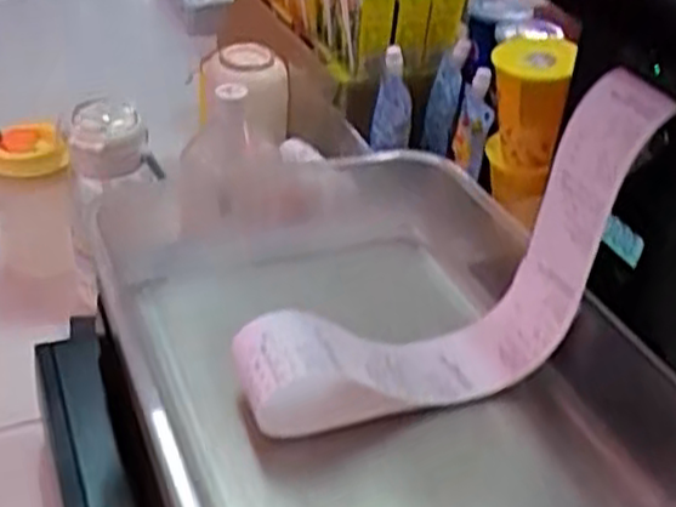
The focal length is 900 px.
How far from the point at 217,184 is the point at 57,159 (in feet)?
0.47

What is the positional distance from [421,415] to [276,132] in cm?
50.2

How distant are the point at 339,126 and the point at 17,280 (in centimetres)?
37.5

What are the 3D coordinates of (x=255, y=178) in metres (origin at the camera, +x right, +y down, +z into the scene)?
(-0.073, -0.066, 0.801)

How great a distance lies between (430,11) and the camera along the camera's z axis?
3.209 feet

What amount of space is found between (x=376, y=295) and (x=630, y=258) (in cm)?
21.4

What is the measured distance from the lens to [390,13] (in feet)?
3.12

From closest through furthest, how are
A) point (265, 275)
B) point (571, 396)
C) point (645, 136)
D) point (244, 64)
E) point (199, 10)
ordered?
point (645, 136) → point (571, 396) → point (265, 275) → point (244, 64) → point (199, 10)

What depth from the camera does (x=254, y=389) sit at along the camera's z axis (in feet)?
1.58

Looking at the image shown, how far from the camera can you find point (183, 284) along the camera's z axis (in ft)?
1.99

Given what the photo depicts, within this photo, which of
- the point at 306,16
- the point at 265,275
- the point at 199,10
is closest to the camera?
the point at 265,275

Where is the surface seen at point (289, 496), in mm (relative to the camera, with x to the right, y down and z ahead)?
(-26, 129, 480)

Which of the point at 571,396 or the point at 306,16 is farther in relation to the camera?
the point at 306,16

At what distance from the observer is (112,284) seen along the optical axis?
59.7 cm

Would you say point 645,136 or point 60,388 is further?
point 60,388

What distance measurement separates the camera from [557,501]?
49.9cm

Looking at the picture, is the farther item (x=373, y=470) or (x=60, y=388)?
(x=60, y=388)

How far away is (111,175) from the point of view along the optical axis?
29.33 inches

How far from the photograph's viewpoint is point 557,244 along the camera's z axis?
0.53m

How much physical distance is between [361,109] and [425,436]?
0.54 metres

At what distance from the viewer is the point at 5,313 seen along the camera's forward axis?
33.74 inches

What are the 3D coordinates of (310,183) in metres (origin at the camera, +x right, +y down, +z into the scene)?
(-0.026, -0.064, 0.827)

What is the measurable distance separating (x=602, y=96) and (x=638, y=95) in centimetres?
2.2
